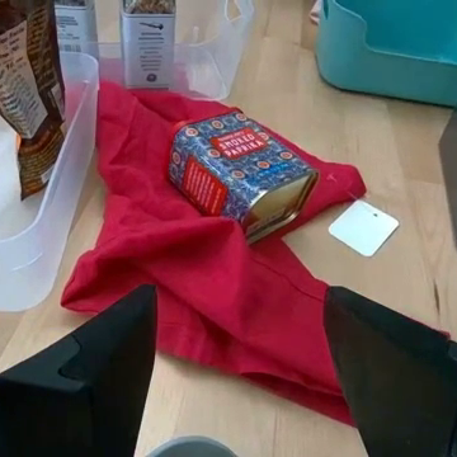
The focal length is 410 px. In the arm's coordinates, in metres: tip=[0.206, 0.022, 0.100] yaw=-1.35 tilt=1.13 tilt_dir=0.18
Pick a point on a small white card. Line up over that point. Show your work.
Small white card: at (363, 229)
Where the gripper would land: (194, 444)
Offset right in the picture ≈ 0.123 m
Offset up in the picture ≈ 0.147 m
Picture right, in the arm's axes = (cos(yaw), sin(yaw)) = (cos(-1.35), sin(-1.35)) = (0.219, -0.976)
Picture up, in the arm's axes = (-sin(yaw), cos(yaw)) = (0.976, 0.219)
Move = offset right * picture right + offset up * picture up = 0.123 * (0.219, -0.976) + 0.147 * (0.976, 0.219) = (0.170, -0.088) m
Target = tip + move = (0.206, 0.022) + (0.170, -0.088) = (0.376, -0.066) m
Length of the move = sqrt(0.170^2 + (-0.088)^2) = 0.191 m
Lined up already (within 0.02 m)? 0.191 >= 0.02, so no
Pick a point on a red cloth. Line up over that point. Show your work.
Red cloth: at (202, 272)
Where the gripper would land: (194, 444)
Offset right in the picture ≈ 0.001 m
Offset up in the picture ≈ 0.072 m
Picture right, in the arm's axes = (cos(yaw), sin(yaw)) = (cos(-1.35), sin(-1.35)) = (0.219, -0.976)
Picture up, in the arm's axes = (-sin(yaw), cos(yaw)) = (0.976, 0.219)
Move = offset right * picture right + offset up * picture up = 0.001 * (0.219, -0.976) + 0.072 * (0.976, 0.219) = (0.070, 0.015) m
Target = tip + move = (0.206, 0.022) + (0.070, 0.015) = (0.276, 0.037) m
Length of the move = sqrt(0.070^2 + 0.015^2) = 0.072 m
Lined up already (within 0.02 m)? 0.072 >= 0.02, so no
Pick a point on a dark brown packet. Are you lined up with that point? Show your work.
Dark brown packet: at (26, 89)
Where the gripper would land: (194, 444)
Offset right in the picture ≈ -0.110 m
Offset up in the picture ≈ 0.176 m
Picture right, in the arm's axes = (cos(yaw), sin(yaw)) = (cos(-1.35), sin(-1.35)) = (0.219, -0.976)
Picture up, in the arm's axes = (-sin(yaw), cos(yaw)) = (0.976, 0.219)
Move = offset right * picture right + offset up * picture up = -0.110 * (0.219, -0.976) + 0.176 * (0.976, 0.219) = (0.148, 0.146) m
Target = tip + move = (0.206, 0.022) + (0.148, 0.146) = (0.354, 0.168) m
Length of the move = sqrt(0.148^2 + 0.146^2) = 0.208 m
Lined up (within 0.02 m)? 0.208 >= 0.02, so no
